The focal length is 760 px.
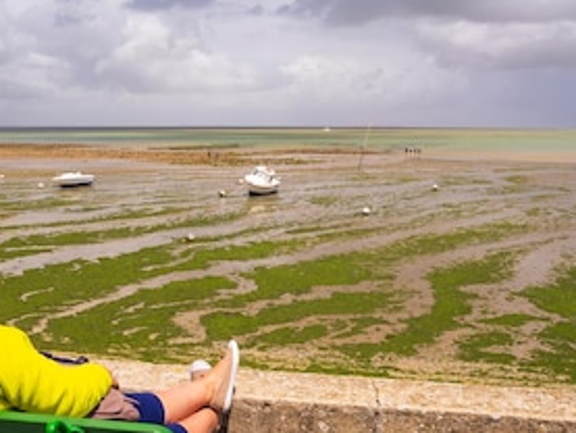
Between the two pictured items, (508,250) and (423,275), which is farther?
(508,250)

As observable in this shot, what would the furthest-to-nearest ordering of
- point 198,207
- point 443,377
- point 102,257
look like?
point 198,207
point 102,257
point 443,377

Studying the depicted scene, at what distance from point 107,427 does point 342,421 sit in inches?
63.2

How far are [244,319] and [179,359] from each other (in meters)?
2.28

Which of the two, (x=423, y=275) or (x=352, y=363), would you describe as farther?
(x=423, y=275)

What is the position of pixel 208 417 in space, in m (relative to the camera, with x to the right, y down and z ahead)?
(-0.36, 0.92, 3.39)

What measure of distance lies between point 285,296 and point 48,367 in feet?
34.5

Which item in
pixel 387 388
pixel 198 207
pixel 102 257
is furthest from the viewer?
pixel 198 207

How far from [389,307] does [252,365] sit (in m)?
4.05

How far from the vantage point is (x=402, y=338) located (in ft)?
35.1

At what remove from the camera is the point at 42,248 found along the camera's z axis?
673 inches

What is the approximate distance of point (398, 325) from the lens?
37.3 ft

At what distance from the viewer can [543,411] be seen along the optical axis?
362 cm

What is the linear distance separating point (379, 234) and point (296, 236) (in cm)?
234

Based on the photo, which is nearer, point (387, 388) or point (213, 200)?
point (387, 388)

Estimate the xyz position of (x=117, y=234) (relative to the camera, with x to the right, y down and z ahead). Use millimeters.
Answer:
(-4568, 474, 19900)

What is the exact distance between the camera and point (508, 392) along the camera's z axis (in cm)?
395

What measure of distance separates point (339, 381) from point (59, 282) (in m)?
10.3

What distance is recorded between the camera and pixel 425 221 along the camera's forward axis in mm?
24370

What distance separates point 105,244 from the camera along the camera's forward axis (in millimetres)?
17940

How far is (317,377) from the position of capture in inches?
162

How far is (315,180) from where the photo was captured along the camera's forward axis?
45379 millimetres

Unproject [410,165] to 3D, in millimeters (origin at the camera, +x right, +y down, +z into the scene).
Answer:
(9778, -4005, 64101)
